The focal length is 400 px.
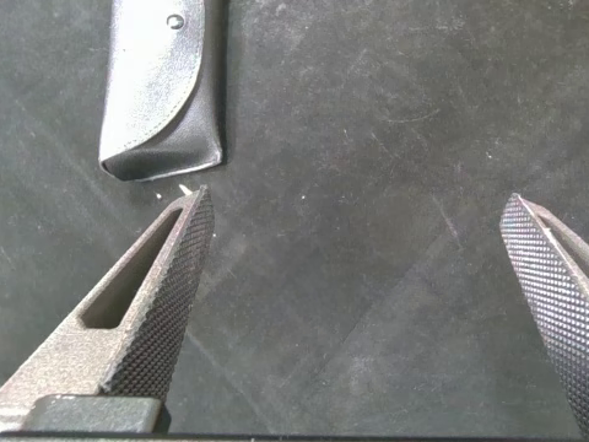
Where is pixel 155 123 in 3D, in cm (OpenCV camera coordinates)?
(-8.1, -5.7, 24.1)

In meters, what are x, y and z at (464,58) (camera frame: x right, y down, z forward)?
(0.097, -0.093, 0.221)

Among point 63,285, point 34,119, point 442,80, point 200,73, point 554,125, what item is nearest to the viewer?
point 554,125

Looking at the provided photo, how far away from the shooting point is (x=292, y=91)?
0.249 meters

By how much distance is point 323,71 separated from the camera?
245mm

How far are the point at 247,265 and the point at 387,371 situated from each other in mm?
101

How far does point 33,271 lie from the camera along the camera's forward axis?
11.45 inches

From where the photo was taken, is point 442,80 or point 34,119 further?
point 34,119

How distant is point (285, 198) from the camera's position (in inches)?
9.53

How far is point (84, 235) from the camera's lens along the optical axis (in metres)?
0.282

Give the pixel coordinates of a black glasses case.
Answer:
(165,85)

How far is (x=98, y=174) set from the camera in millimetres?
284

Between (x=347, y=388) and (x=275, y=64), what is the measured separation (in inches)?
7.86

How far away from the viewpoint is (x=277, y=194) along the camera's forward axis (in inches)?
9.59

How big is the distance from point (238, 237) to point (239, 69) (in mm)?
109

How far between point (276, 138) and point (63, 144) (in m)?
0.161

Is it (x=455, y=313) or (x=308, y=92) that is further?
(x=308, y=92)

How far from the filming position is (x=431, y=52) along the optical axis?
227 millimetres
